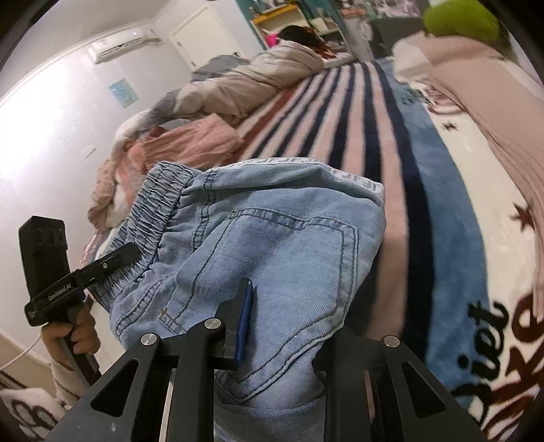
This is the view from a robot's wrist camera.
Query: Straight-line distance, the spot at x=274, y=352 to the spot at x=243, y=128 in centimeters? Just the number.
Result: 75.7
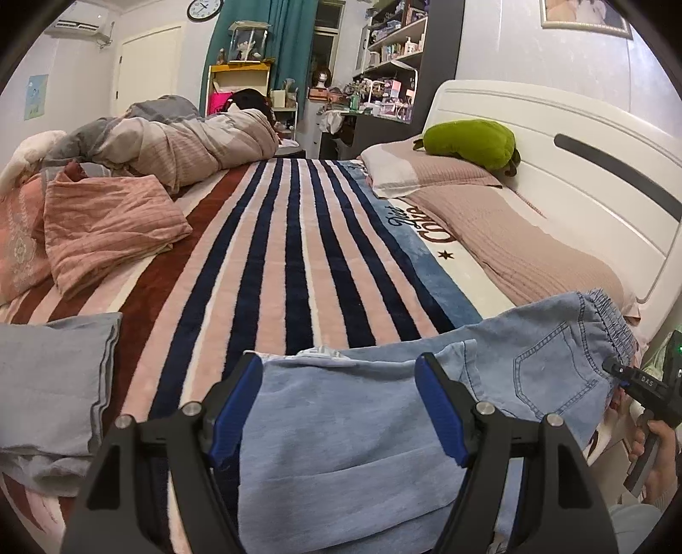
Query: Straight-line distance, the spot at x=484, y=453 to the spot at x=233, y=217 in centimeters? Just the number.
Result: 60.5
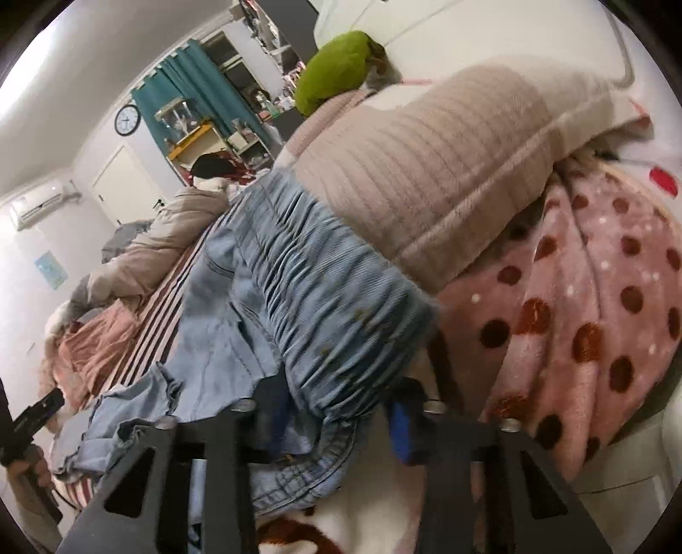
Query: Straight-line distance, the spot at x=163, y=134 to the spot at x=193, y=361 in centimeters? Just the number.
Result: 320.6
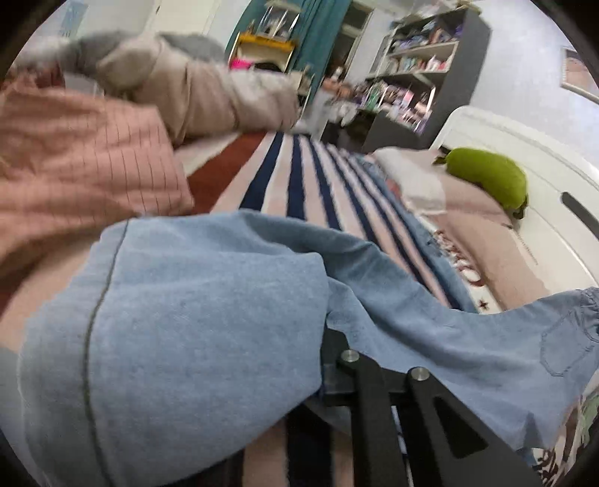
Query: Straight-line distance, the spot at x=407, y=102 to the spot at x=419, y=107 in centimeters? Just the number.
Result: 11.9
